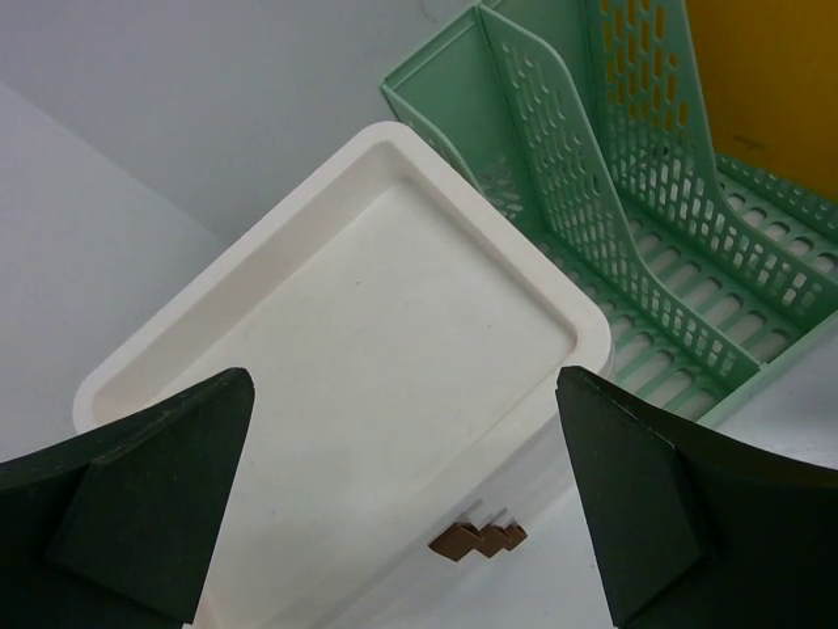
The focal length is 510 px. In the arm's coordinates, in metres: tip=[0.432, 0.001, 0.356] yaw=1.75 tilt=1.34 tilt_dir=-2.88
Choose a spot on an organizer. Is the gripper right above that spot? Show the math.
Organizer: pixel (563, 105)
Going straight down, the gripper lands at: (487, 447)
Gap right in the image: about 0.058 m
Gap up in the image: about 0.209 m
Image right, in the arm's axes = (cos(yaw), sin(yaw)) = (cos(1.75), sin(1.75)) = (-0.178, 0.984)
Image up, in the arm's axes = (-sin(yaw), cos(yaw)) = (-0.984, -0.178)
Move = gap right * image right + gap up * image up = 0.058 * (-0.178, 0.984) + 0.209 * (-0.984, -0.178) = (-0.216, 0.020) m
Goal = tip + move = (0.432, 0.001) + (-0.216, 0.020) = (0.216, 0.021) m
Length of the move = sqrt((-0.216)^2 + 0.020^2) = 0.217 m
Lined up (within 0.02 m)? 0.217 >= 0.02, so no
